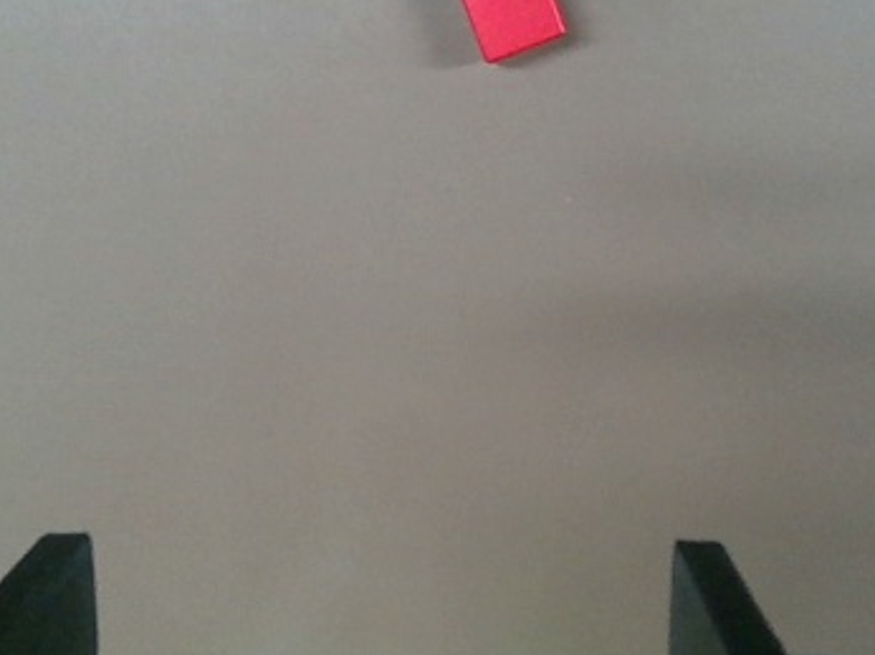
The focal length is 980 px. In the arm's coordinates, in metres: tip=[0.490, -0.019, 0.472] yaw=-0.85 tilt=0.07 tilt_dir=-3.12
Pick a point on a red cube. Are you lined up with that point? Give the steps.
Red cube: pixel (514, 11)
Where the gripper would land: (461, 224)
Error right in the picture ≈ 0.034 m
Error up in the picture ≈ 0.131 m
Picture right, in the arm's axes = (cos(yaw), sin(yaw)) = (cos(-0.85), sin(-0.85)) = (0.660, -0.751)
Picture up, in the arm's axes = (-sin(yaw), cos(yaw)) = (0.751, 0.660)
Move = error right * picture right + error up * picture up = 0.034 * (0.660, -0.751) + 0.131 * (0.751, 0.660) = (0.121, 0.061) m
Target = tip + move = (0.490, -0.019) + (0.121, 0.061) = (0.611, 0.042) m
Length of the move = sqrt(0.121^2 + 0.061^2) = 0.136 m
Lined up (within 0.02 m)? 0.136 >= 0.02, so no
